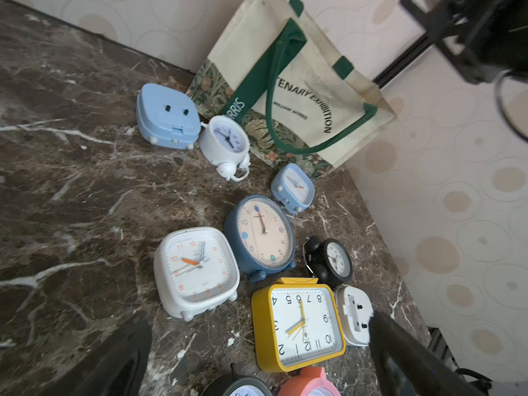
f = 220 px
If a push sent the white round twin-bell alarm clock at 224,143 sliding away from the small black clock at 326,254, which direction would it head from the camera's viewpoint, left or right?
left
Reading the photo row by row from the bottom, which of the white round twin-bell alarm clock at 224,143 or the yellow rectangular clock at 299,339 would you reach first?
the yellow rectangular clock
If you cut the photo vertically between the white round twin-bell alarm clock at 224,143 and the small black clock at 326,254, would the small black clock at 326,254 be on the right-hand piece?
yes
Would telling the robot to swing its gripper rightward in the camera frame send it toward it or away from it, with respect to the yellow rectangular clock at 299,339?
toward it
